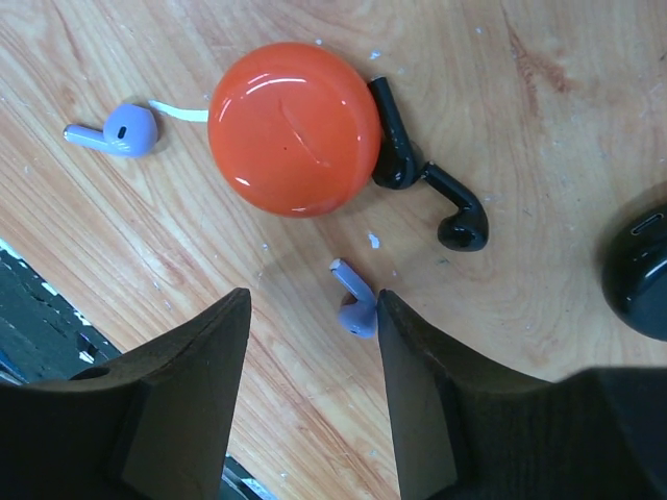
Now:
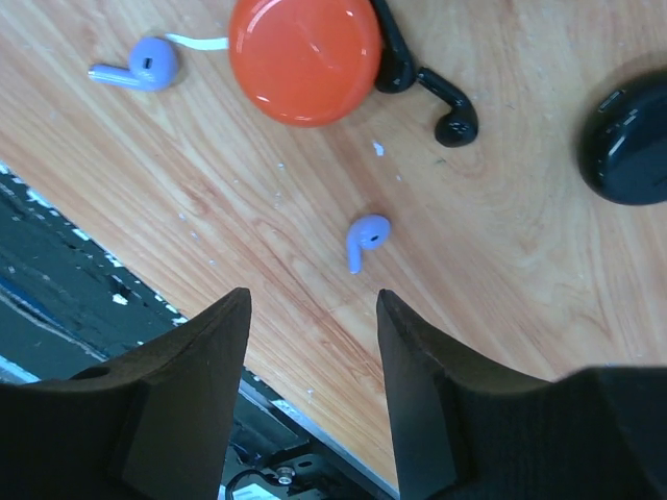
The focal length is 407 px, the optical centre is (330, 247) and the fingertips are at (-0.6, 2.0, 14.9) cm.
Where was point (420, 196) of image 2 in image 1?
[418, 294]
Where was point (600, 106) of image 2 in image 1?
[634, 229]
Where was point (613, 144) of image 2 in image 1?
[647, 272]
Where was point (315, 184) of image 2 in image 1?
[301, 269]
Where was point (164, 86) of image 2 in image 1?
[142, 154]
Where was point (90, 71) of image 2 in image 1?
[65, 131]
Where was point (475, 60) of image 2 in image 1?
[490, 161]
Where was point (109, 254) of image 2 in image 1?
[78, 312]
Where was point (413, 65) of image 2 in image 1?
[416, 163]
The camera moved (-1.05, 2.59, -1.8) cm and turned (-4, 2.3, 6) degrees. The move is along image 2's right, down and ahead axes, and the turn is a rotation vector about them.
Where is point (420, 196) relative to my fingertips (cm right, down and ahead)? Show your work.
Match in image 1: (418, 294)
Lens distortion: small
With the camera's turn undone = (418, 294) rotated by (4, -2.3, -6) degrees = (404, 257)
Shift in y = 257 - 196 = 61 px
Pixels from centre = 257 - 247 = 10 px
Depth = (focal length × move down - pixels from centre × move ahead) / shift = (407 × 2.59 - 10 × (-1.8)) / 61 = (1054.13 - (-18)) / 61 = 1072.13 / 61 = 17.6 cm
Right of the camera = (x - centre x) × depth / focal length = (420 - 330) × 17.6 / 407 = 3.9 cm
Down from the camera = (y - centre y) × depth / focal length = (196 - 247) × 17.6 / 407 = -2.2 cm
Offset = (right, down, depth) - fingertips = (3.9, -2.2, 17.6) - (-0.6, 2.0, 14.9) = (4.5, -4.2, 2.7) cm
Between the fingers? no
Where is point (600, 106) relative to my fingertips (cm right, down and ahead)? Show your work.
Match in image 1: (634, 229)
Lens distortion: small
With the camera's turn undone = (634, 229) rotated by (4, -2.3, -6) degrees = (607, 171)
Shift in y = 171 - 106 = 65 px
Pixels from centre = 171 - 247 = -76 px
Depth = (focal length × move down - pixels from centre × move ahead) / shift = (407 × 2.59 - (-76) × (-1.8)) / 65 = (1054.13 - 136.8) / 65 = 917.33 / 65 = 14.1 cm
Right of the camera = (x - centre x) × depth / focal length = (600 - 330) × 14.1 / 407 = 9.4 cm
Down from the camera = (y - centre y) × depth / focal length = (106 - 247) × 14.1 / 407 = -4.9 cm
Offset = (right, down, depth) - fingertips = (9.4, -4.9, 14.1) - (-0.6, 2.0, 14.9) = (10.0, -6.9, -0.8) cm
Between the fingers? no
